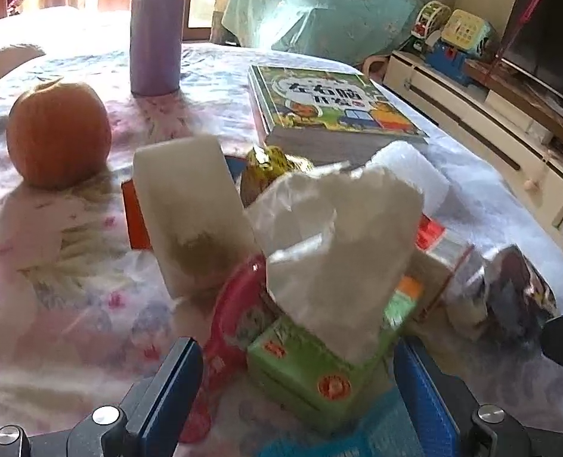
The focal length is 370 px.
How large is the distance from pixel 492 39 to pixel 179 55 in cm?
145.5

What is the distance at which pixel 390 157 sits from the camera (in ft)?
0.844

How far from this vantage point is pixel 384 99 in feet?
1.325

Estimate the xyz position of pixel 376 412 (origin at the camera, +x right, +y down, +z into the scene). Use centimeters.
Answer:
(4.3, 8.4, 15.2)

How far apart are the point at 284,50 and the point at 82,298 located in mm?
1531

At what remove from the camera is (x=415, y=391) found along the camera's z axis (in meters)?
0.085

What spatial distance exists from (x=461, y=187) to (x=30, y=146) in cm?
36.5

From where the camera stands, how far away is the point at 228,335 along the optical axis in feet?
0.539

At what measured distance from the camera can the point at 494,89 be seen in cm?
112.5

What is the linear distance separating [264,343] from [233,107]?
0.981 feet

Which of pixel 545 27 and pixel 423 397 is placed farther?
pixel 545 27

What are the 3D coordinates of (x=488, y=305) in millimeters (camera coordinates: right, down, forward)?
(114, 41, 180)

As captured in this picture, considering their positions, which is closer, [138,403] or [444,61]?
[138,403]

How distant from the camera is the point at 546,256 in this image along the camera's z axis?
0.832ft

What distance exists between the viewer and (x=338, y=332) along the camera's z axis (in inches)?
5.07

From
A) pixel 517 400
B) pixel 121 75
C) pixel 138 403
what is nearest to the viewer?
pixel 138 403

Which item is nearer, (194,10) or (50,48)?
(50,48)

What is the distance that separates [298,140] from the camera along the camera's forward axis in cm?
31.7

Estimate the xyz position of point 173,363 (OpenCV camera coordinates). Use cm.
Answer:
(-2.8, 3.4, 8.8)

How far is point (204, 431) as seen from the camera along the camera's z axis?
14.9cm

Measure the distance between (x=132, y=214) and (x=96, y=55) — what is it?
0.437 metres

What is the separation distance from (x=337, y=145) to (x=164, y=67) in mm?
213

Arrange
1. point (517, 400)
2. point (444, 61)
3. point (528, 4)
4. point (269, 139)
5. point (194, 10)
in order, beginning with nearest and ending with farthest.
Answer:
point (517, 400) → point (269, 139) → point (528, 4) → point (444, 61) → point (194, 10)
